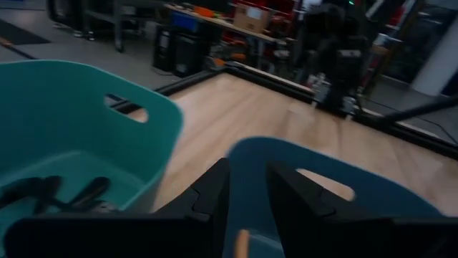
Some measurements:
How far ahead of your fingertips is the teal bin at pixel (79, 122), counting only the way the gripper faces? -> 6.8 in.
Relative to my fingertips, how far to the side is the teal bin at pixel (79, 122)? -> Left: 7.8 in.
